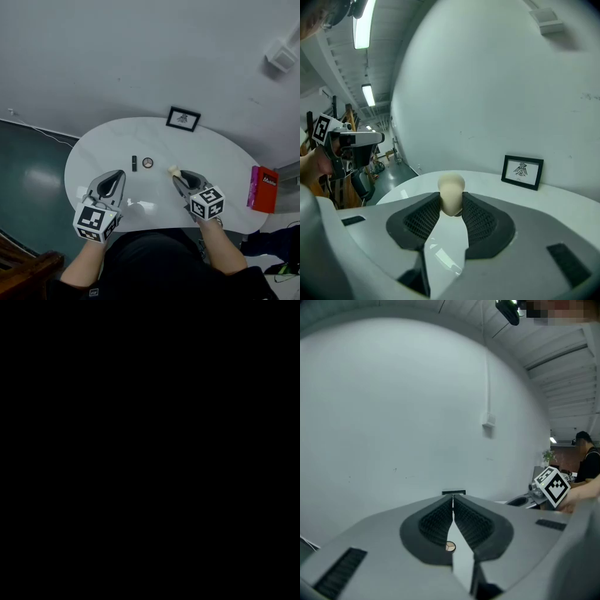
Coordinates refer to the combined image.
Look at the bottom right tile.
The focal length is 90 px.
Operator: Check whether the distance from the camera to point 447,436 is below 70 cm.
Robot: yes
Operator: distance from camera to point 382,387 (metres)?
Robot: It's about 0.36 m away.
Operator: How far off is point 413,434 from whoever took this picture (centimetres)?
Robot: That's 44 cm.
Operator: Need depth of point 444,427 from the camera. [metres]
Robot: 0.50 m from the camera.
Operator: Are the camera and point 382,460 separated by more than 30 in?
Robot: no
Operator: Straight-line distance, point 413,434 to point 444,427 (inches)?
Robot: Approximately 7 in.
